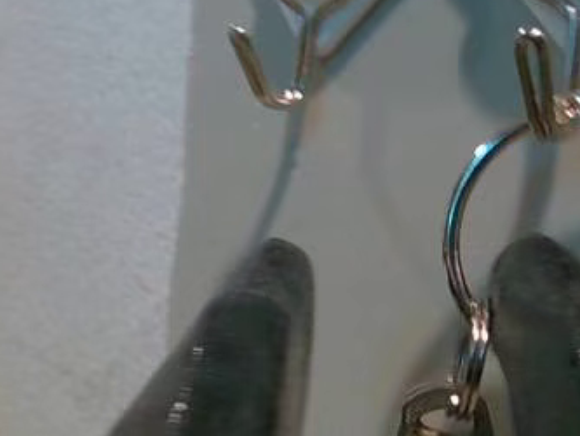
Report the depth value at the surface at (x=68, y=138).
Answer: That's 27.6 cm.
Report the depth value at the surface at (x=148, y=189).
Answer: That's 23.5 cm.
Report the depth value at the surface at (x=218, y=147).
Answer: That's 20.4 cm.
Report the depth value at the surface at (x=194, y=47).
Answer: That's 21.4 cm.
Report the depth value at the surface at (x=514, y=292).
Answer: That's 9.4 cm.
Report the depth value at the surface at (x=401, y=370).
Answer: That's 14.6 cm.
